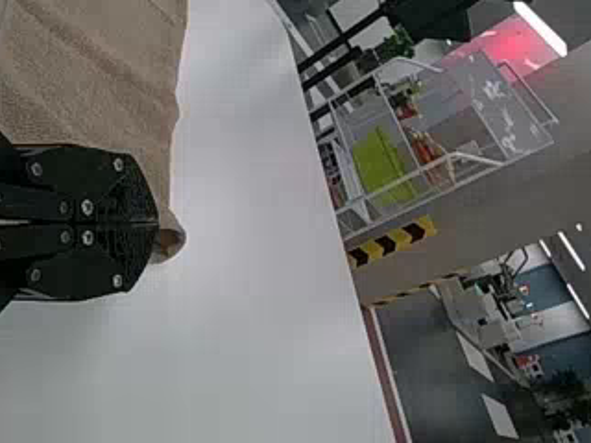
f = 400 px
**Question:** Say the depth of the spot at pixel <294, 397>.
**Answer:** 39.6 cm

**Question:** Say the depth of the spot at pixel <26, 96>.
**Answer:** 26.1 cm

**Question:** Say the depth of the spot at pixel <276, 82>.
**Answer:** 84.9 cm

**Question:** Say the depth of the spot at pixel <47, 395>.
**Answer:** 20.9 cm

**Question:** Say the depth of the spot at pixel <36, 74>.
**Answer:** 28.2 cm

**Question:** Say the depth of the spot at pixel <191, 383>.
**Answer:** 29.4 cm

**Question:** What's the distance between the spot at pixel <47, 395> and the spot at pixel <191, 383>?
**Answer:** 10.5 cm

